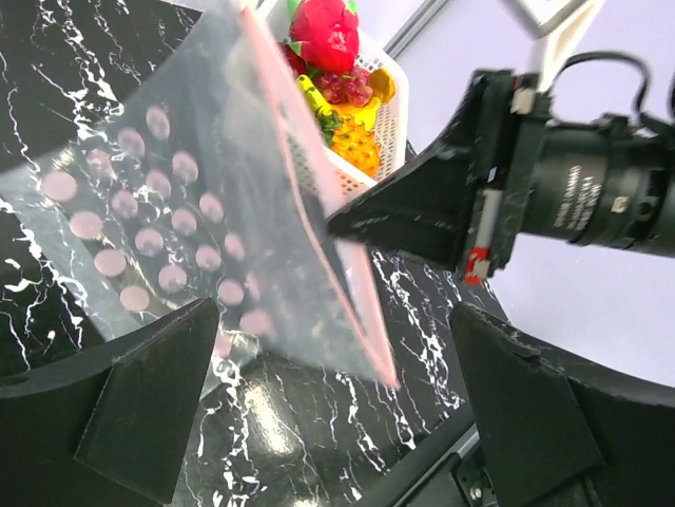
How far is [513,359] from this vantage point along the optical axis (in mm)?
96

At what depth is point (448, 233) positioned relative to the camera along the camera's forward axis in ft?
0.727

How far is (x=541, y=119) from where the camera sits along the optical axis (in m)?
0.172

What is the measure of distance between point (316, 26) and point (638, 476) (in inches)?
24.34

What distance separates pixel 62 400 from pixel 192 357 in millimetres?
58

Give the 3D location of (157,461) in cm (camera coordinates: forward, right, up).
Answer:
(10.1, -4.5, -5.1)

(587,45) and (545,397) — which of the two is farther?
(587,45)

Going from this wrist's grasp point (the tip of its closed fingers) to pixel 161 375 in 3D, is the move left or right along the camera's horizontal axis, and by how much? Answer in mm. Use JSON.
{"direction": "left", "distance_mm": 42}

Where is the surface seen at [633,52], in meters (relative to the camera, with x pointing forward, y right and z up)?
(0.641, 0.464, 0.323)

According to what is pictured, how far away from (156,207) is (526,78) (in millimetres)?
381

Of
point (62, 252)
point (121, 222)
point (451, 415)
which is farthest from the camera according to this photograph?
point (451, 415)

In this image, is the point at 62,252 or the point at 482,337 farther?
the point at 62,252

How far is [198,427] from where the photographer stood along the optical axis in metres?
0.366

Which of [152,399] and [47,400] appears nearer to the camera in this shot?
[47,400]

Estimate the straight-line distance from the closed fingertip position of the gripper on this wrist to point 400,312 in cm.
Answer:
46.6

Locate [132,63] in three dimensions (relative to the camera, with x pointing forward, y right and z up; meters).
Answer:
(0.505, -0.256, 0.240)

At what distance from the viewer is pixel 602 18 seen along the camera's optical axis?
66.0cm

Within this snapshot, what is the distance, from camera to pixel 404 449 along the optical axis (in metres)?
0.495

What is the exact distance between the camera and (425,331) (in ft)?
2.028

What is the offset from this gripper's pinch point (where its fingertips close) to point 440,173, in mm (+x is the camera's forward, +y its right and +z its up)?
(62, 54, 62)

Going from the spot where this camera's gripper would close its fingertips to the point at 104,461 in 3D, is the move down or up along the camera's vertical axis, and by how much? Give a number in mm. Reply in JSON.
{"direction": "down", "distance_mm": 20}

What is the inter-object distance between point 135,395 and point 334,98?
23.56 inches

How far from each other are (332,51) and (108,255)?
1.311ft

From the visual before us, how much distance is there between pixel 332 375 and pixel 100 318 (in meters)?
0.250

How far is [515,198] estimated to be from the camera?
0.185 m

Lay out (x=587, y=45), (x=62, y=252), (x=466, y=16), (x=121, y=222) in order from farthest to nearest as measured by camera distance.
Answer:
1. (x=466, y=16)
2. (x=587, y=45)
3. (x=121, y=222)
4. (x=62, y=252)

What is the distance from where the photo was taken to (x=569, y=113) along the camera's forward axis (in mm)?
715
